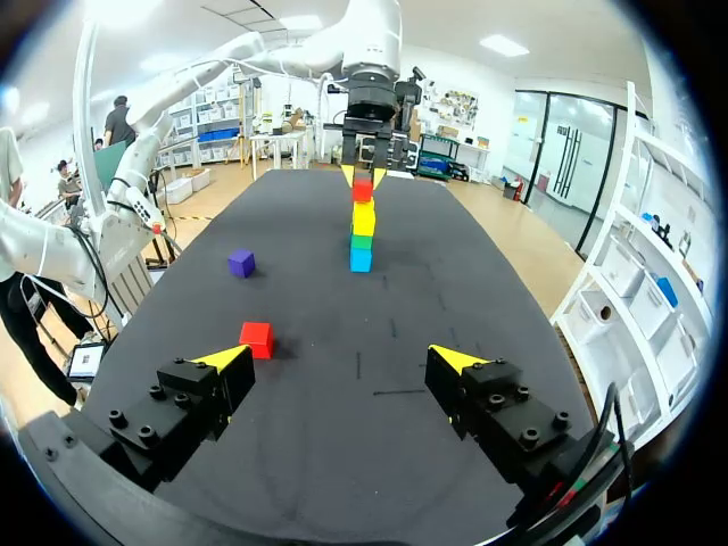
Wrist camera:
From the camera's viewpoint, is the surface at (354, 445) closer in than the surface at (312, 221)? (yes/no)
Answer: yes
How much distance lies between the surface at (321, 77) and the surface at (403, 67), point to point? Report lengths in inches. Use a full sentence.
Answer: The segment joining the surface at (321, 77) and the surface at (403, 67) has a length of 174.2 inches.
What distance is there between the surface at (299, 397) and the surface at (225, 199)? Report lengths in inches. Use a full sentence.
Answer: distance from the surface at (299, 397) to the surface at (225, 199) is roughly 109.4 inches
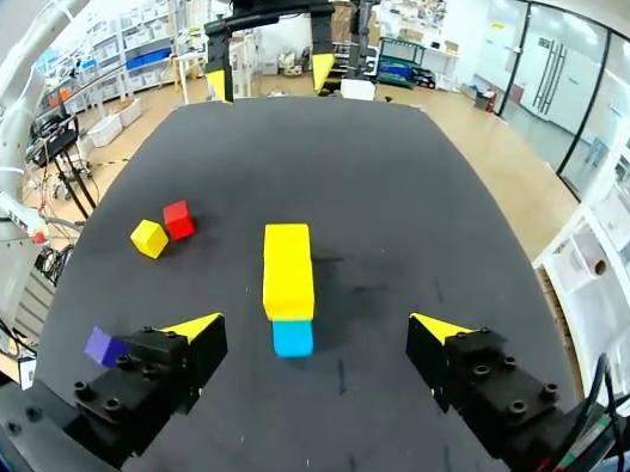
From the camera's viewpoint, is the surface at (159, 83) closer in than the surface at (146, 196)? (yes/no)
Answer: no
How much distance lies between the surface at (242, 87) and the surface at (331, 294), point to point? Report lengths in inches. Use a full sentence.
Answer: The segment joining the surface at (242, 87) and the surface at (331, 294) has a length of 110.1 inches.
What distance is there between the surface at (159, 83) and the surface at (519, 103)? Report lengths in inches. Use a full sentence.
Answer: distance from the surface at (159, 83) to the surface at (519, 103) is roughly 235.6 inches
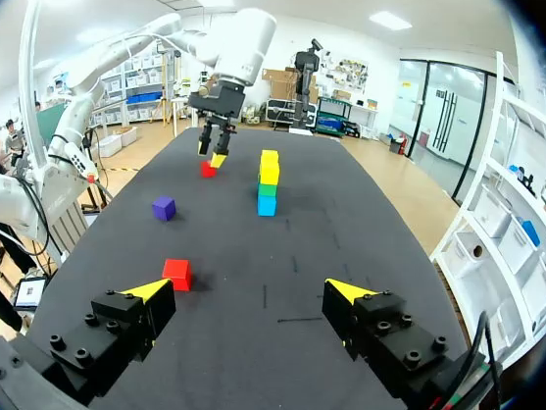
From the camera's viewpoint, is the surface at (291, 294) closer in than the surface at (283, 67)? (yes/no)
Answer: yes
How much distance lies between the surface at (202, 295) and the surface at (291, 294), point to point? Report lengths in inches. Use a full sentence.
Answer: The segment joining the surface at (202, 295) and the surface at (291, 294) has a length of 4.5 inches.
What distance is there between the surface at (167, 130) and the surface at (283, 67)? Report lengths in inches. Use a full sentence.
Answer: distance from the surface at (167, 130) to the surface at (283, 67) is roughly 105.6 inches
